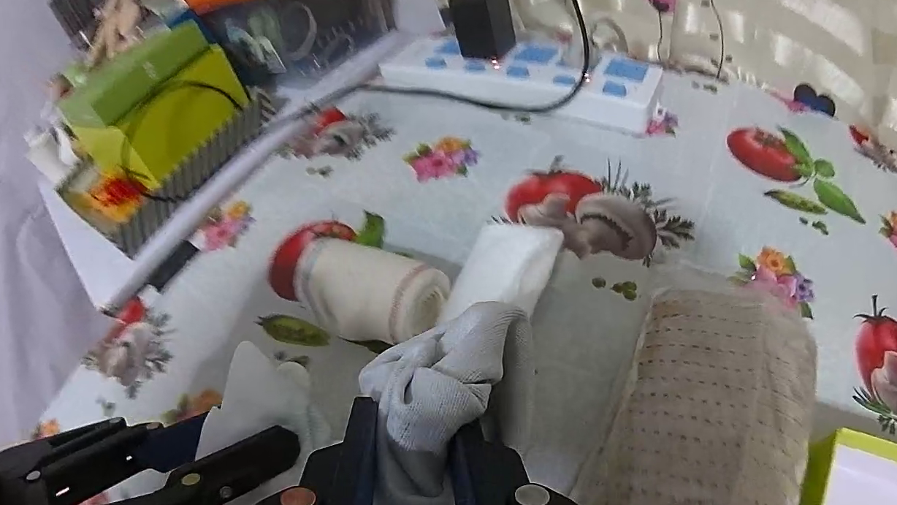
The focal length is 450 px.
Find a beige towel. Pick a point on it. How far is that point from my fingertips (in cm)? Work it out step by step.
Where the fingertips would meet: at (411, 422), depth ≈ 12.9 cm
Beige towel: at (364, 294), depth ≈ 20.7 cm
Ahead = object depth - fingertip depth = 20.7 - 12.9 = 7.8 cm
Right of the fingertips ≈ -2.1 cm
Down from the fingertips ≈ -3.9 cm
Distance = √(ahead² + right² + down²) = √(7.8² + (-2.1)² + (-3.9)²) = 9.0 cm
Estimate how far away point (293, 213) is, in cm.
33.3
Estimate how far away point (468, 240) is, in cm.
27.1
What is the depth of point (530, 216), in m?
0.27
